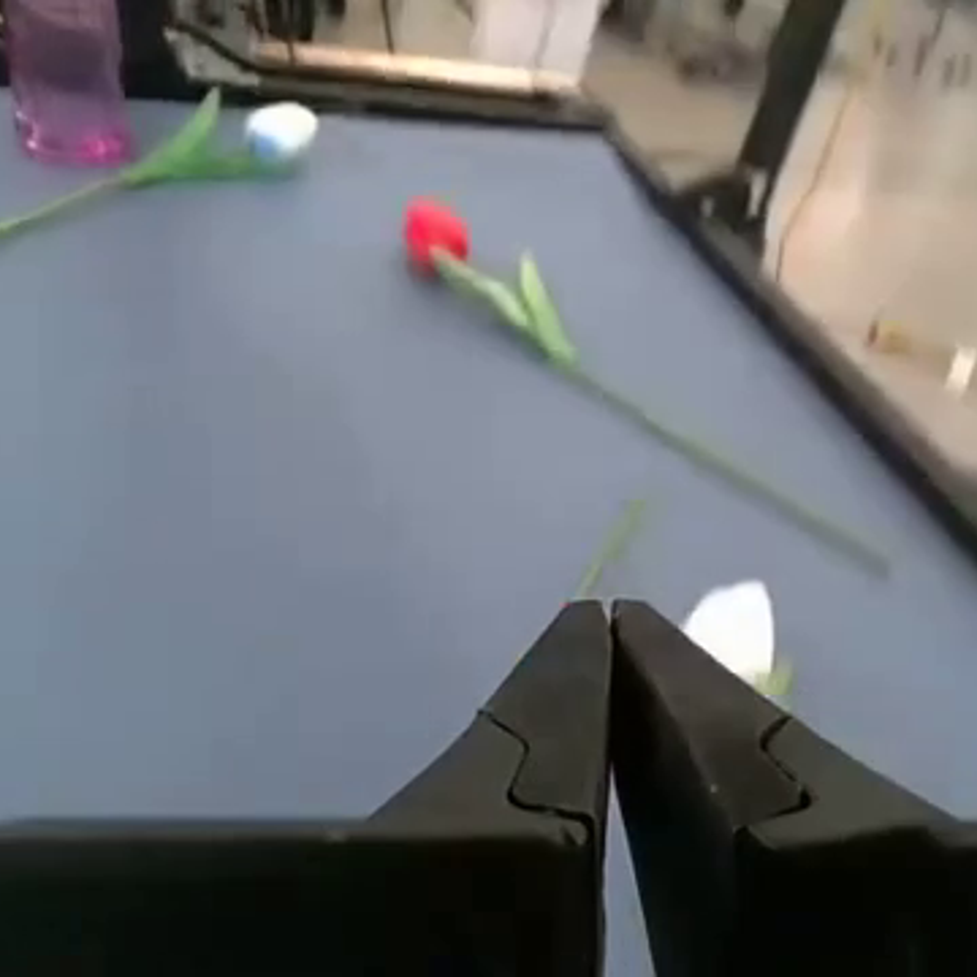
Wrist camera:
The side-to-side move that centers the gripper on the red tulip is 6.5 cm to the left.
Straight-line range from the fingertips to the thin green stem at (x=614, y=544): 26.5 cm.
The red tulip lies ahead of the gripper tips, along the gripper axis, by 42.9 cm.
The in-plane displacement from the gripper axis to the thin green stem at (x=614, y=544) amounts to 2.6 cm to the right and 9.6 cm down.
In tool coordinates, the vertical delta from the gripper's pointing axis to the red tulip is 2.0 cm up.
